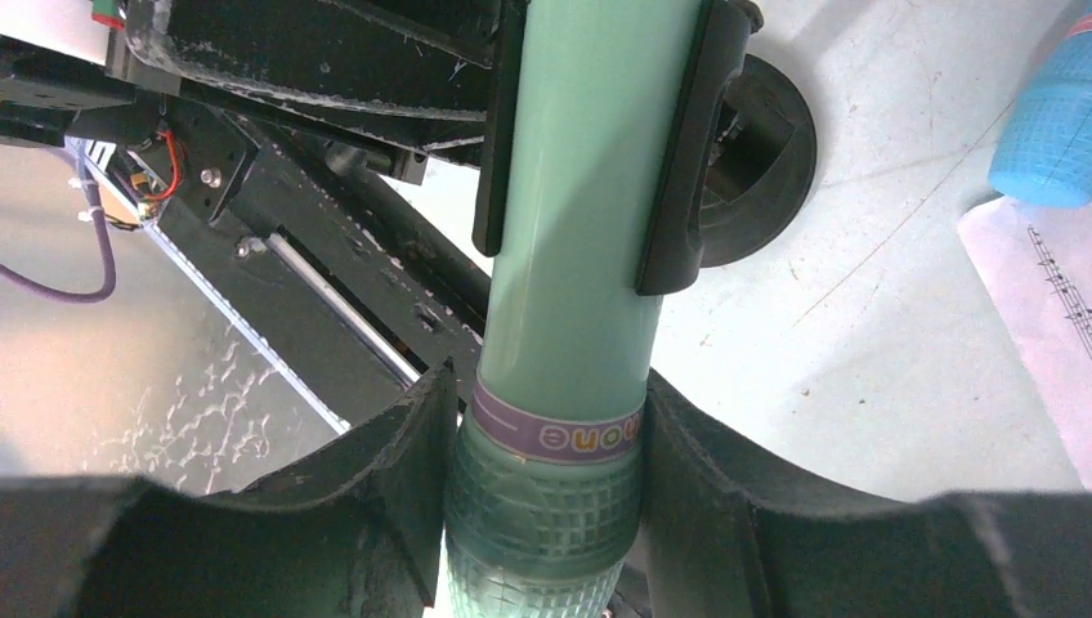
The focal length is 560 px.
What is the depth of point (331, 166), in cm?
37.2
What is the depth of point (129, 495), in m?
0.034
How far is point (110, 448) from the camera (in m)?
0.476
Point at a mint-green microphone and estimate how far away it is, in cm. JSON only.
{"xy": [580, 193], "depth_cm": 9.3}
